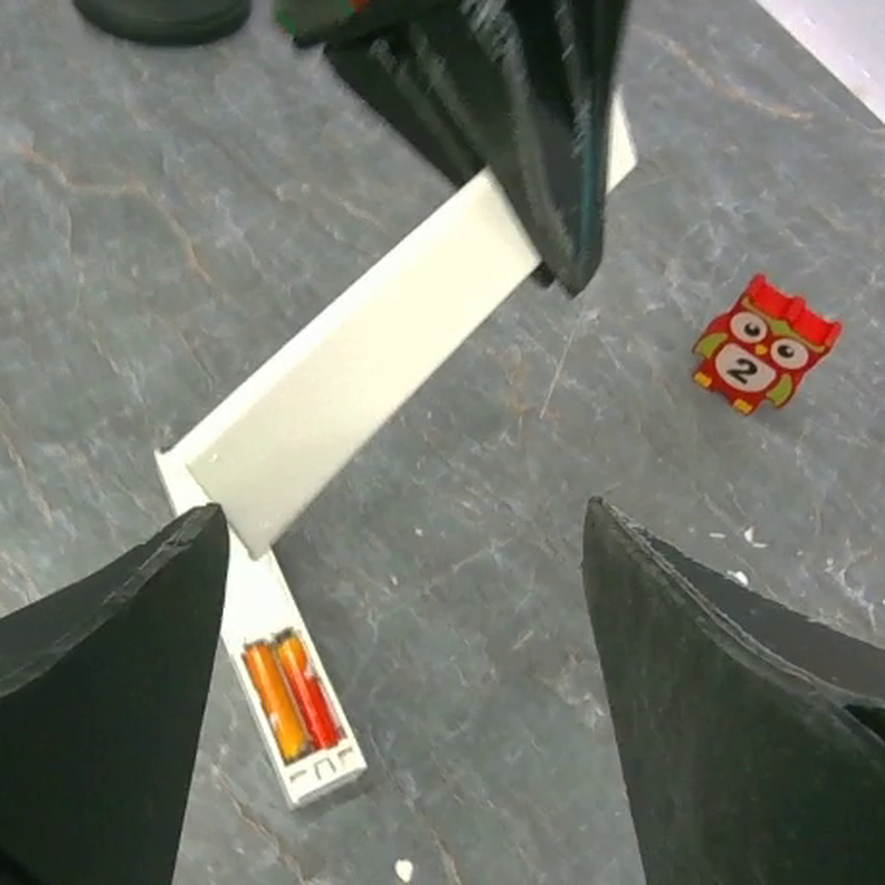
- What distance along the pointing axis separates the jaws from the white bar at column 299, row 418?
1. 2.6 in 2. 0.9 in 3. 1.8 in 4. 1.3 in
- 2. 0.9 in
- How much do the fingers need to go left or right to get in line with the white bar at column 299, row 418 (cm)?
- 2.0 cm to the left
